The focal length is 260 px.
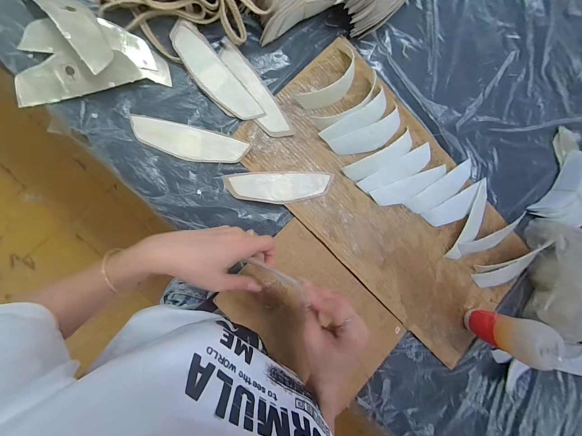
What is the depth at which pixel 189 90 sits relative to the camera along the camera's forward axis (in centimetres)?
40.0

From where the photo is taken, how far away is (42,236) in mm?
1006

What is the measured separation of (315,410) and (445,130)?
50.1 centimetres

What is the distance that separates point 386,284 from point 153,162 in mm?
426

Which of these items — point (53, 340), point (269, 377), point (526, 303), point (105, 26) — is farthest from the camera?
point (526, 303)

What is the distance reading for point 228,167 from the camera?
407mm

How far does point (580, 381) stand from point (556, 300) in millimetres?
214

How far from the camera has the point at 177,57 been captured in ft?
1.275

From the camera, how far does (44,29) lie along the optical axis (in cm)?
35.3

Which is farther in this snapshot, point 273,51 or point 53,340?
point 273,51

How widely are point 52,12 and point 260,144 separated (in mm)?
303

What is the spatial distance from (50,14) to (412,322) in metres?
0.693

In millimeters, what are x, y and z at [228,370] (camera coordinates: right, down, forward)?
(-62, 151, 255)

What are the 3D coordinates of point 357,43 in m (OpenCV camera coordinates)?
(0.118, -0.312, 0.453)

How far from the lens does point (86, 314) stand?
0.283m

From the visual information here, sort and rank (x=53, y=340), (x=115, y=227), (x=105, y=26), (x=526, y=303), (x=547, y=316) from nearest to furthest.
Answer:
(x=53, y=340)
(x=105, y=26)
(x=547, y=316)
(x=526, y=303)
(x=115, y=227)

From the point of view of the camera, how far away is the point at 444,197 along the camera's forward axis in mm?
463

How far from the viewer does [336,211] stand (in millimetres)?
434

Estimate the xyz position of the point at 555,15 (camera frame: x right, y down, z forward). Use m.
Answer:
(0.577, -0.444, 0.555)

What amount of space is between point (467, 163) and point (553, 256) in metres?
0.223

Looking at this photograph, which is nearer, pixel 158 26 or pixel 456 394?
pixel 158 26

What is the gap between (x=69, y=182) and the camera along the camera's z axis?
3.347ft

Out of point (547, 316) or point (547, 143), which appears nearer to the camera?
point (547, 316)
